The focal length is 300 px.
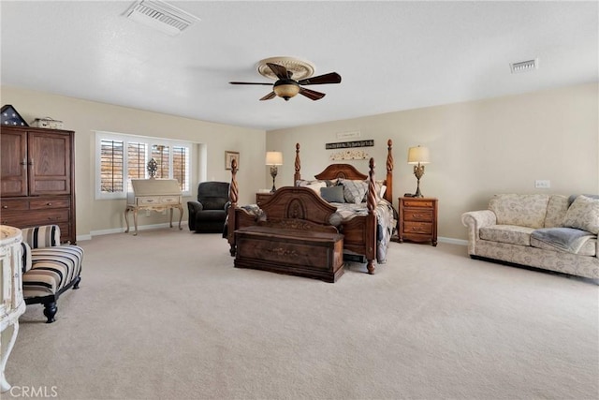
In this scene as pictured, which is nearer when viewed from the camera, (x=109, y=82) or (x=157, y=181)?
(x=109, y=82)

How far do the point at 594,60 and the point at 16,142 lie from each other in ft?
23.2

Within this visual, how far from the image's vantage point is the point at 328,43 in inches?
111

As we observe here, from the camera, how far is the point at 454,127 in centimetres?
506

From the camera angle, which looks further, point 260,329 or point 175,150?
point 175,150

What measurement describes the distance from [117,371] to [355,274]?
2.43 meters

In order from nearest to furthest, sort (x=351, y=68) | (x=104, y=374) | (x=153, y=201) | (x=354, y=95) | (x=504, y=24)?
(x=104, y=374)
(x=504, y=24)
(x=351, y=68)
(x=354, y=95)
(x=153, y=201)

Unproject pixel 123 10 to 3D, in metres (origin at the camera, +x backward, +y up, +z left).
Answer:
(-2.33, 1.46, 1.37)

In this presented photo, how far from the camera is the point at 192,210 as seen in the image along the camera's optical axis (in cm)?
579

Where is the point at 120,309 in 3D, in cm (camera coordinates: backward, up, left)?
(-245, -89, 146)

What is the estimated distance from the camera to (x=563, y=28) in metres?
2.54

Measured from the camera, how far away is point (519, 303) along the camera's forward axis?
266cm

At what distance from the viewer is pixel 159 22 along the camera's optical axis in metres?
2.50

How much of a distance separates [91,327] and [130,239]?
131 inches

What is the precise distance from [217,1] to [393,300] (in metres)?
2.81

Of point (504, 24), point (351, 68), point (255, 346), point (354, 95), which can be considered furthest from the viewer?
point (354, 95)

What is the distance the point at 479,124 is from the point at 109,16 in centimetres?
503

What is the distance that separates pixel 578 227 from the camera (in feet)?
11.1

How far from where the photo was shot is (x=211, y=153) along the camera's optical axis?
693 cm

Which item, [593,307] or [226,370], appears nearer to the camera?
[226,370]

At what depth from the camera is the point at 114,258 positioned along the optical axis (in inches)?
156

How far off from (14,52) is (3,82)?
5.01 ft

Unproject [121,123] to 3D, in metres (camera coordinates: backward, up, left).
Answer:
(-5.48, 1.40, 3.25)
